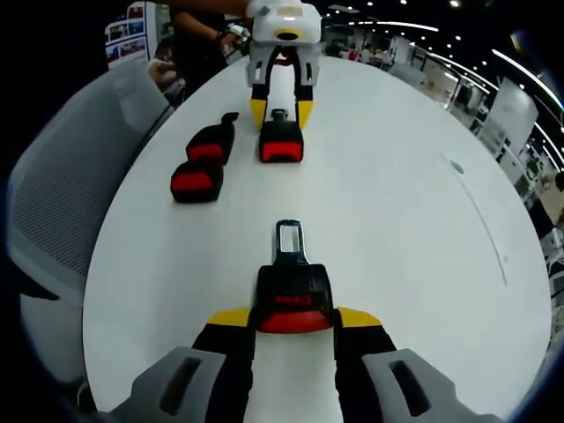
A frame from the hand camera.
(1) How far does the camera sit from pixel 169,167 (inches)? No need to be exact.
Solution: 8 in
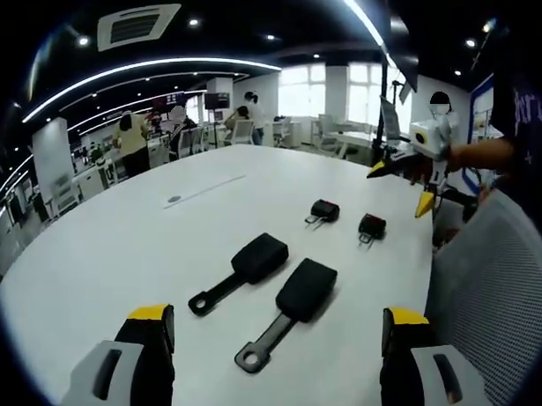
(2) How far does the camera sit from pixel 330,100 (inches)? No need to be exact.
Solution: 153 in
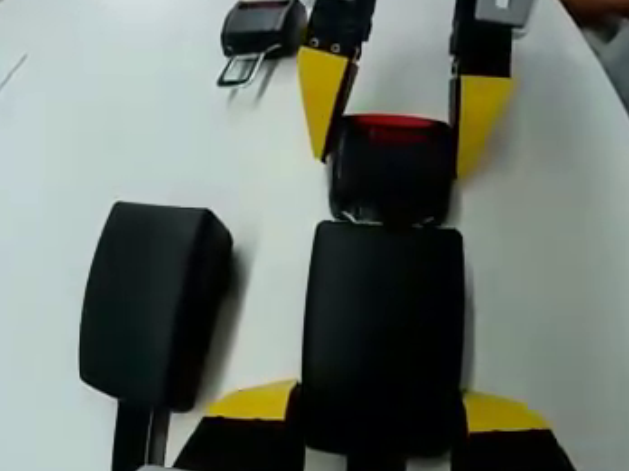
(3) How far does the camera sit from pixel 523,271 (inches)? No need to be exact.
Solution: 6 in
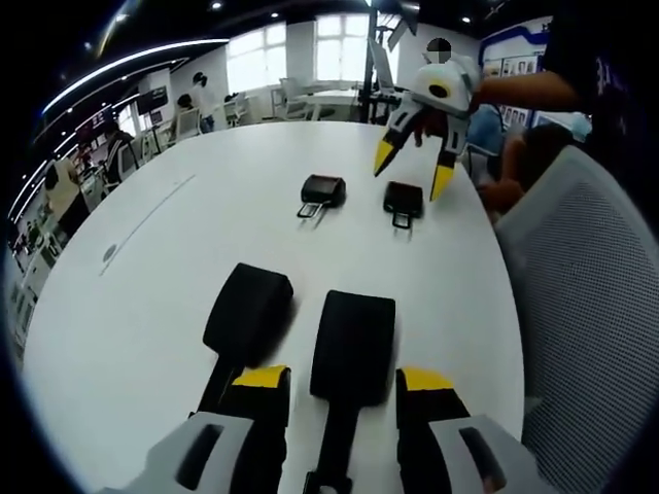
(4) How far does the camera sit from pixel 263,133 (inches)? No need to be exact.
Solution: 22 in
